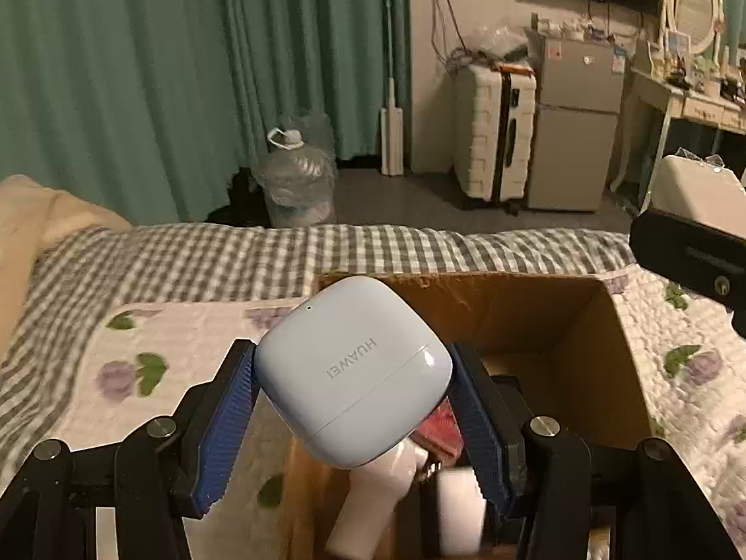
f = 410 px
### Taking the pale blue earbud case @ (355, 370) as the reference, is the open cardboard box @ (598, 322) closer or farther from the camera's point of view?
farther

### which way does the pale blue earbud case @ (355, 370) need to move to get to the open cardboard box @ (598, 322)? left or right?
right

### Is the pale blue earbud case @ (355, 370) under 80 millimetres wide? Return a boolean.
True

